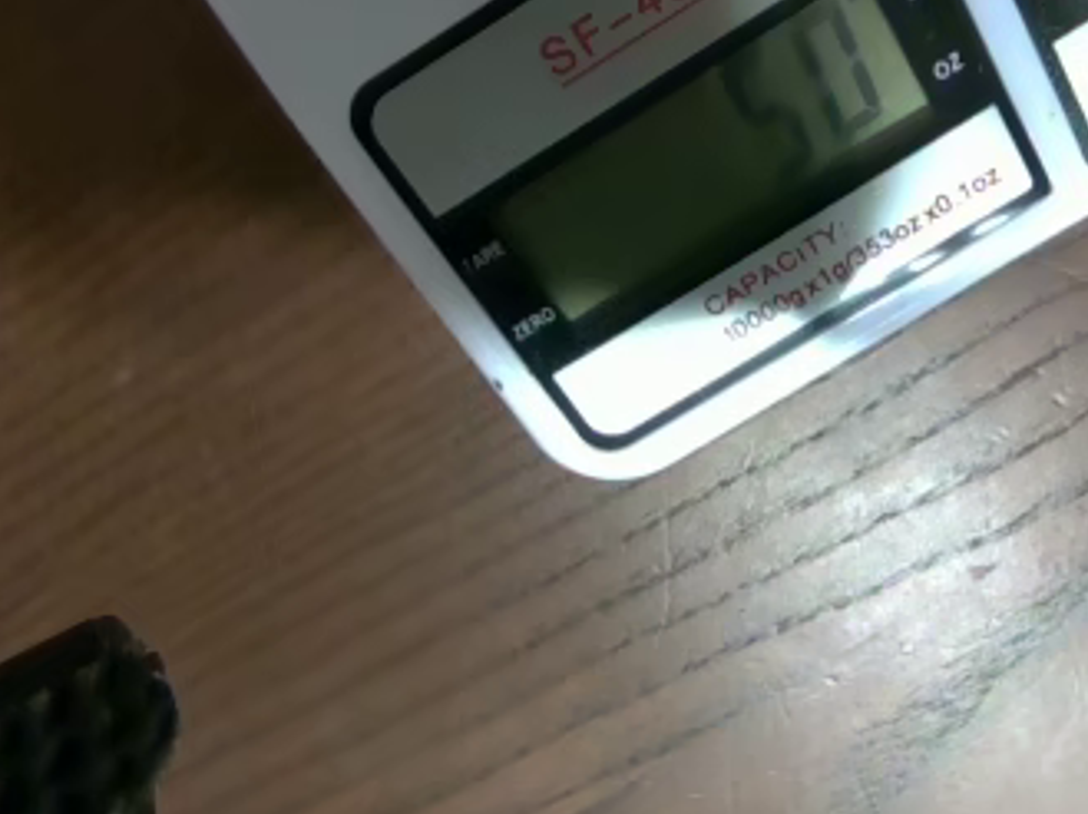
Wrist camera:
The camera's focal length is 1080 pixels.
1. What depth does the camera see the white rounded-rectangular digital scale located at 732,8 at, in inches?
4.9
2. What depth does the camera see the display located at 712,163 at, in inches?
5.1
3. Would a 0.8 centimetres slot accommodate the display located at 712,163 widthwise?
nope
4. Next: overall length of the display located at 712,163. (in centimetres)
5.2
